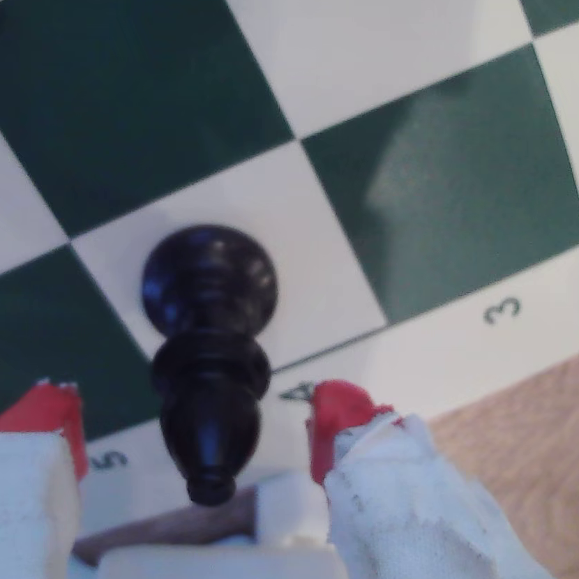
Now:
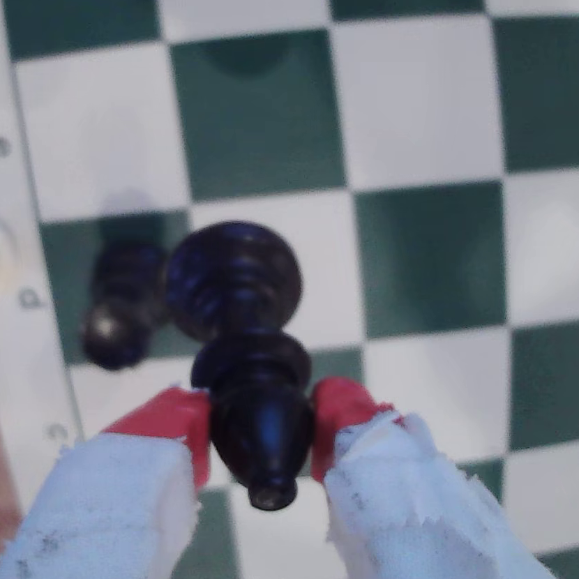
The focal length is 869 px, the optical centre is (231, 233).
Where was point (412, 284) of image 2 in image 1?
out of view
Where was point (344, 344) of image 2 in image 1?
out of view
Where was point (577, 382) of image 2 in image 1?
out of view
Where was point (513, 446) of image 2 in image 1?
out of view
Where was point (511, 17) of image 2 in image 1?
out of view
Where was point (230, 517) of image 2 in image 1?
out of view
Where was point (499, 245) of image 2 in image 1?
out of view
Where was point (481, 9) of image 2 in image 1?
out of view
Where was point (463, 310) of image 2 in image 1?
out of view
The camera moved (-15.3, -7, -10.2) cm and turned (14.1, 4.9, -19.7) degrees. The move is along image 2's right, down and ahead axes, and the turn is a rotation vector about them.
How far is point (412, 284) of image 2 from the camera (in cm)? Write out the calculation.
Match in image 1: out of view, so can't triangulate
Depth by eye ≈ 20.5 cm
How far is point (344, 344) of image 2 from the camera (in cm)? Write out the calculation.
Match in image 1: out of view, so can't triangulate
Depth by eye ≈ 20.9 cm
